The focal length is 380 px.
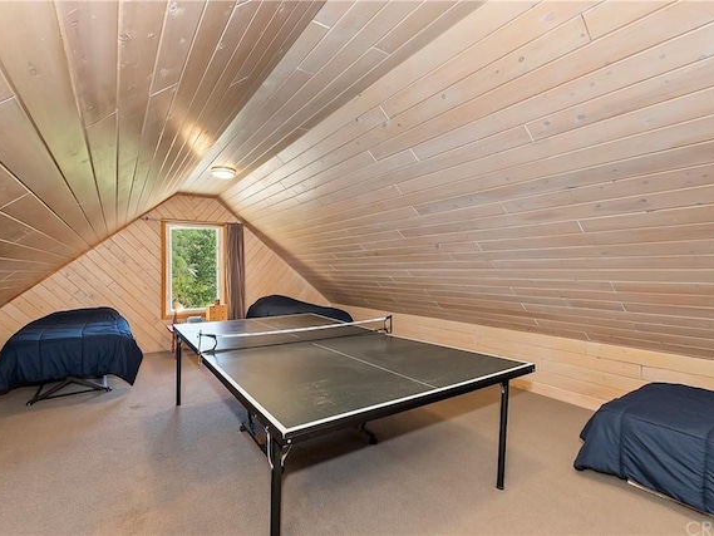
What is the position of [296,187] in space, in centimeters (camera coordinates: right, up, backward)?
(-59, 79, -370)

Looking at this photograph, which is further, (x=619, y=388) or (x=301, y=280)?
(x=301, y=280)

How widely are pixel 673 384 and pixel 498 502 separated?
1759mm

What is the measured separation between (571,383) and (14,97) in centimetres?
433

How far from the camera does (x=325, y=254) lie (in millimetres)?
5003

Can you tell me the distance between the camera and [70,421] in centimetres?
313

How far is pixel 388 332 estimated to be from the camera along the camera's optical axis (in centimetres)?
391

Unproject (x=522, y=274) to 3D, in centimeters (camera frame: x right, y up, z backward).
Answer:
(133, -5, -309)

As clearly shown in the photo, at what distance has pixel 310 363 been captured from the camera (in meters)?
2.40

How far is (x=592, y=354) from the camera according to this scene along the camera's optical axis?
11.7 feet

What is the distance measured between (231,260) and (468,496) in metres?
4.86

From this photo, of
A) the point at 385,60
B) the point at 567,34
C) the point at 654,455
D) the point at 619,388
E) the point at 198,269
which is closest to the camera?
the point at 567,34

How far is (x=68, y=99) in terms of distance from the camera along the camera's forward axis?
96cm

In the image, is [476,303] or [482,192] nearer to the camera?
[482,192]

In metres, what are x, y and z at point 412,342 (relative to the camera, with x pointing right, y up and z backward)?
(0.45, -0.60, -3.10)

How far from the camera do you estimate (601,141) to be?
5.83 ft

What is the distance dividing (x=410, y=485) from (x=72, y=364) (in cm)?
317

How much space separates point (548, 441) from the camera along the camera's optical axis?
297 centimetres

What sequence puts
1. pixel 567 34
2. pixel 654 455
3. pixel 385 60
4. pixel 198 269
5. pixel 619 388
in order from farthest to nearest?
pixel 198 269 > pixel 619 388 > pixel 654 455 > pixel 385 60 > pixel 567 34

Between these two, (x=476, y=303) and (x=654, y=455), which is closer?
(x=654, y=455)

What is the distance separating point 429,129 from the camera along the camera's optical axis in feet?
7.12

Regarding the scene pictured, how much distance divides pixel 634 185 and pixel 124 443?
3635 mm

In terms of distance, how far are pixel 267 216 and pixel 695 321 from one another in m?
4.35
